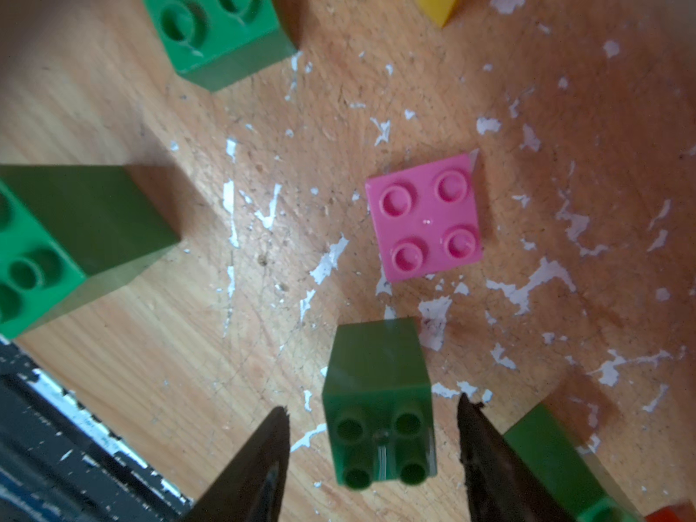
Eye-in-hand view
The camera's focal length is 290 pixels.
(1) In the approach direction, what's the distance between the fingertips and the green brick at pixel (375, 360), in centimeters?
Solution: 0.7 cm
